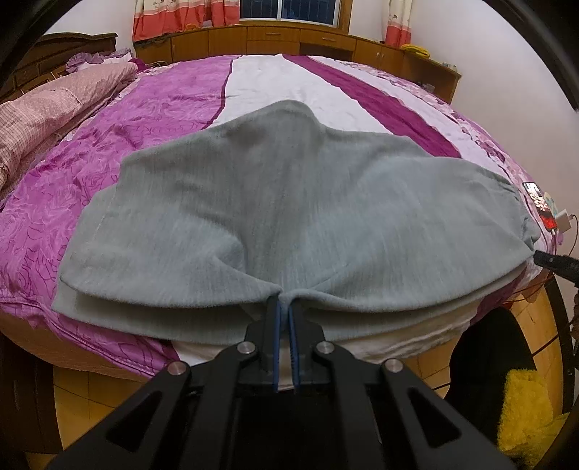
the camera and the spot at [452, 267] more than 0.2 meters apart? Answer yes or no.

no

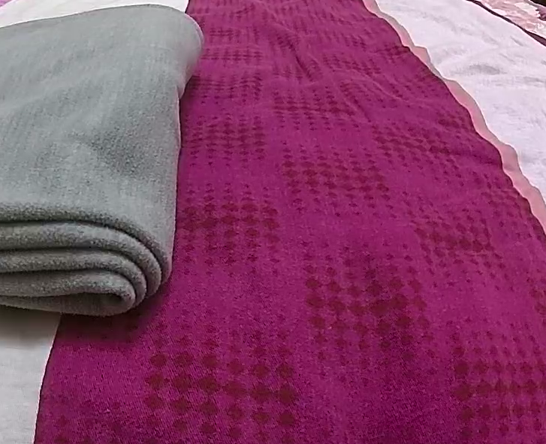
the camera and the spot at [147, 138] more than 0.08 meters apart? Answer yes or no.

yes

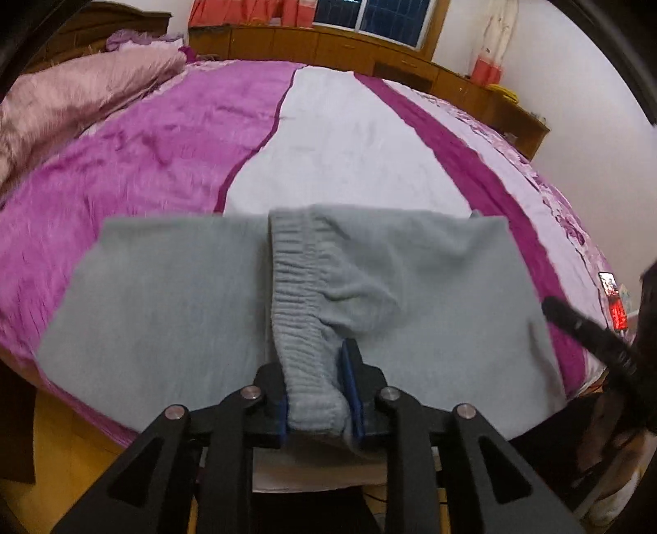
the camera and the spot at [194, 402] more than 0.2 meters apart? Answer yes or no.

no

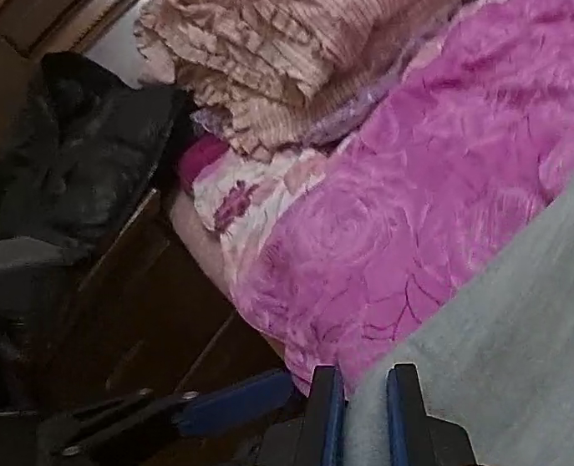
the camera and the spot at [406, 315] more than 0.41 meters apart? Answer yes or no.

no

